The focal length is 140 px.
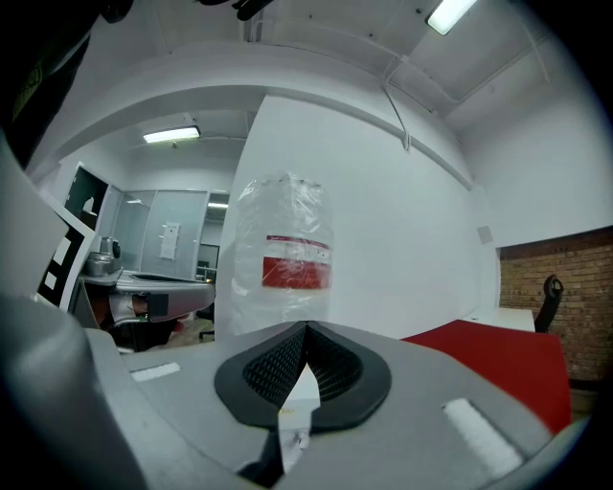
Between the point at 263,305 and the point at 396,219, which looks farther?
the point at 396,219

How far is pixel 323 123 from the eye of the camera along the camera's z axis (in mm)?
630

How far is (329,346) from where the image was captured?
7.6 centimetres

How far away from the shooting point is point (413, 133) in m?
0.776

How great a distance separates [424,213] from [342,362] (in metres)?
0.987

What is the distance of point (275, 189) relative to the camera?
0.919 ft

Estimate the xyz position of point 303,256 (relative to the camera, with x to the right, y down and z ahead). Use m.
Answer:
(-0.008, 0.023, 0.267)

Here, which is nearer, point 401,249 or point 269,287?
point 269,287

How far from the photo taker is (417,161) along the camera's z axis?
0.785 meters

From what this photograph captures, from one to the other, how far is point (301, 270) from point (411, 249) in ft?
2.244

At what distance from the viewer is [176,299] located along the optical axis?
9.4cm

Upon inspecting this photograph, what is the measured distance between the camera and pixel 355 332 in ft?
0.283

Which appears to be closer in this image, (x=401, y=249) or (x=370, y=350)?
(x=370, y=350)

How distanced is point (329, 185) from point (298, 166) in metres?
0.156

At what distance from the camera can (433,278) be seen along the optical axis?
0.692 meters

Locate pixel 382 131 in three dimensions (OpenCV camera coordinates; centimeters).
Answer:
(48.8, -73.8, 73.8)

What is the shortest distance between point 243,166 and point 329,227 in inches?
17.69

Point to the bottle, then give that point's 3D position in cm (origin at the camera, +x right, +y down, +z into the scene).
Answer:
(283, 257), at (-4.5, 2.4, 25.9)
